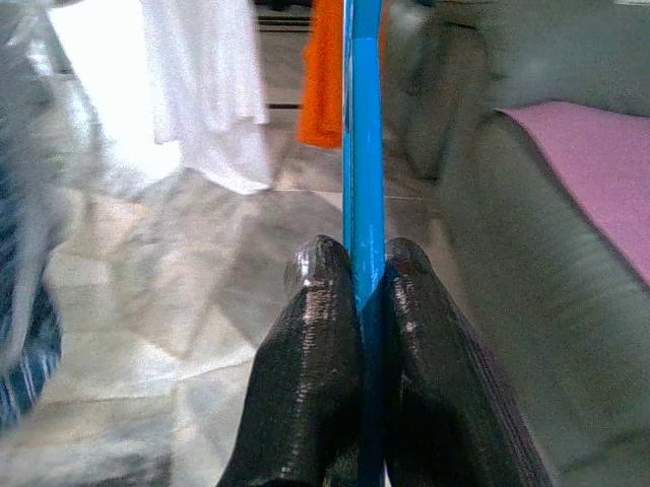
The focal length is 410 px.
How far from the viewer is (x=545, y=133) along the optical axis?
697mm

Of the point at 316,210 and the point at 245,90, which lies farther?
the point at 316,210

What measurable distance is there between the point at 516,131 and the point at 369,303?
74.9 cm

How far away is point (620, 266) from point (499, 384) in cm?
58.7

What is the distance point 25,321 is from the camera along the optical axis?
0.957 ft

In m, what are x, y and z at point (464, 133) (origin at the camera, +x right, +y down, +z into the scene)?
(0.290, -0.223, 0.867)

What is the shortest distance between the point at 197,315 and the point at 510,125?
0.74m

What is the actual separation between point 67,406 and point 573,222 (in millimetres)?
941

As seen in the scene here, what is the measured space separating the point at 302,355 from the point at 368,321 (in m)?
0.02

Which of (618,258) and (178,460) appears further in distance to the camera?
(178,460)

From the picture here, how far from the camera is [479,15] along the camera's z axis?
2.737 feet

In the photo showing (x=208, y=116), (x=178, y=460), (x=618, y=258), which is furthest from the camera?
(x=208, y=116)

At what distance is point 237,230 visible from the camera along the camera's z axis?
108.6 centimetres

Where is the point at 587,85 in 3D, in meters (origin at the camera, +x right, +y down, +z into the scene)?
(0.495, -0.292, 0.781)

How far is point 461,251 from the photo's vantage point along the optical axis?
2.966 feet

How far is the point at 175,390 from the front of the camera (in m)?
0.81

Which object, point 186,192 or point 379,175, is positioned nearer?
point 379,175

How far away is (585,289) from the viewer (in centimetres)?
54.6

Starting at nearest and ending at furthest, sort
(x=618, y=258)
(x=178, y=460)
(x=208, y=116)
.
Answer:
(x=618, y=258), (x=178, y=460), (x=208, y=116)

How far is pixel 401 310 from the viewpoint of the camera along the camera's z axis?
69mm

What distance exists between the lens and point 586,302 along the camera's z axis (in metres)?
0.54

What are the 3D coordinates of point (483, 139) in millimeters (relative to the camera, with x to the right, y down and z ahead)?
(299, -190, 782)

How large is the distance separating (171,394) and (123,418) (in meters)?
0.09
